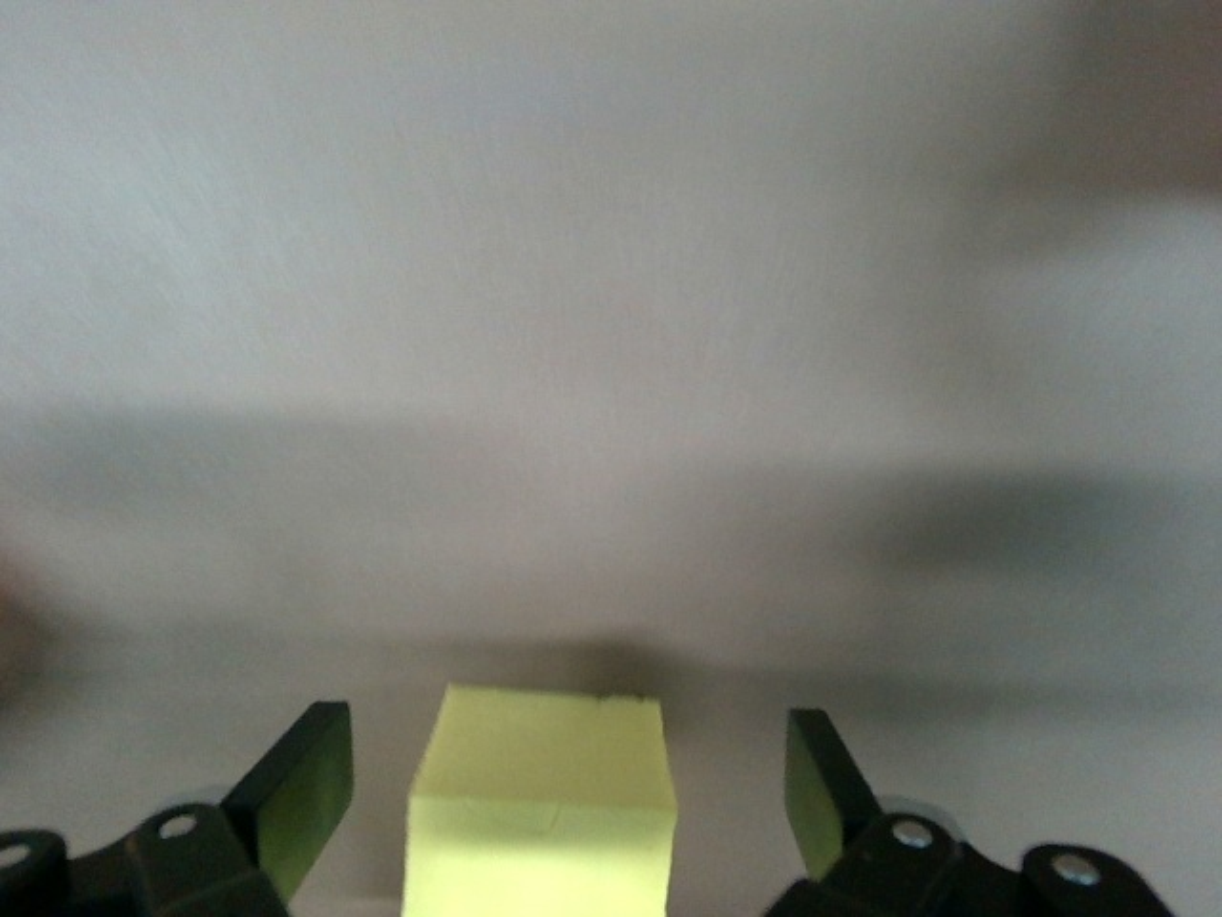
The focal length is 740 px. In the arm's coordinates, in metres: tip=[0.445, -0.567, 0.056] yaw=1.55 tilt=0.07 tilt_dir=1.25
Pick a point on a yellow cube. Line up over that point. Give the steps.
Yellow cube: pixel (543, 797)
Spot straight below the gripper: (570, 651)
Offset right in the image ≈ -0.007 m
Offset up in the image ≈ -0.015 m
Image right, in the arm's axes = (cos(yaw), sin(yaw)) = (cos(1.55), sin(1.55)) = (0.021, 1.000)
Image up, in the arm's axes = (-sin(yaw), cos(yaw)) = (-1.000, 0.021)
Move = offset right × image right + offset up × image up = -0.007 × (0.021, 1.000) + (-0.015) × (-1.000, 0.021) = (0.015, -0.007) m
Goal = tip + move = (0.445, -0.567) + (0.015, -0.007) = (0.460, -0.574) m
Distance to move = √(0.015² + (-0.007)²) = 0.017 m
Already lined up (within 0.02 m)? 0.017 < 0.02, so yes
